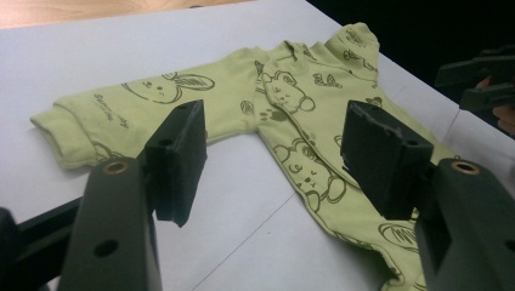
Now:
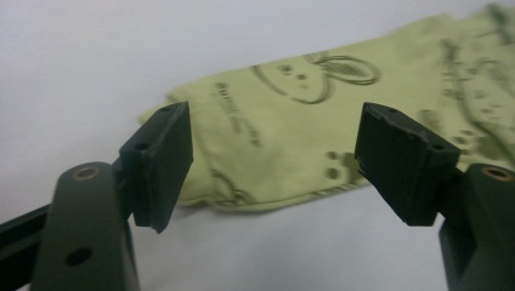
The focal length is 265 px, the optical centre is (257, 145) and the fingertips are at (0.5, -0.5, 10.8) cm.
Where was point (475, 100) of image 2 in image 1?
[276, 93]
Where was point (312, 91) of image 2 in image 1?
[167, 96]
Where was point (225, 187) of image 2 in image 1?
[103, 150]
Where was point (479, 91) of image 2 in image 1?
[277, 88]
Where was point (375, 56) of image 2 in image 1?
[212, 73]
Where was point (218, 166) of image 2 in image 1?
[97, 139]
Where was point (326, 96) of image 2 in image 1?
[177, 98]
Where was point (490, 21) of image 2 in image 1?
[287, 50]
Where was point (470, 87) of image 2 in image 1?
[272, 86]
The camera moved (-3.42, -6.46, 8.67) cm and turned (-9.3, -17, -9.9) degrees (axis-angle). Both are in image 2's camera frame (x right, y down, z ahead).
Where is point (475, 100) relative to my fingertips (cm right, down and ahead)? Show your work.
Match in image 1: (276, 93)
Lens distortion: small
With the camera's turn undone = (276, 93) rotated by (9.3, 17, 9.9) degrees = (376, 52)
Shift in x = 376 - 475 = -99 px
Pixels from centre = 376 - 257 = 119 px
Depth = (focal length · move right - pixels from centre · move ahead) / shift = (265 · (-3.42) - 119 · 8.67) / (-99) = (-906.3 - 1031.73) / (-99) = -1938.03 / (-99) = 19.6 cm
Right of the camera ≈ 16.4 cm
Down from the camera ≈ -3.4 cm
From the fingertips = (right, down, depth) - fingertips = (16.4, -3.4, 19.6) - (0.5, -0.5, 10.8) = (15.9, -2.9, 8.8) cm
Would the fingertips close on that exact spot? no
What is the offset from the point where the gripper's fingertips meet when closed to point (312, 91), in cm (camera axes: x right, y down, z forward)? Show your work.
Match in image 1: (167, 96)
Lens distortion: small
With the camera's turn undone = (167, 96) rotated by (9.3, 17, 9.9) degrees = (260, 45)
Shift in x = 260 - 312 = -52 px
Pixels from centre = 260 - 257 = 3 px
Depth = (focal length · move right - pixels from centre · move ahead) / shift = (265 · (-3.42) - 3 · 8.67) / (-52) = (-906.3 - 26.01) / (-52) = -932.31 / (-52) = 17.9 cm
Right of the camera = (x - centre x) · depth / focal length = (312 - 257) · 17.9 / 265 = 3.7 cm
Down from the camera = (y - centre y) · depth / focal length = (91 - 145) · 17.9 / 265 = -3.6 cm
From the fingertips = (right, down, depth) - fingertips = (3.7, -3.6, 17.9) - (0.5, -0.5, 10.8) = (3.2, -3.1, 7.1) cm
Would the fingertips close on that exact spot? no
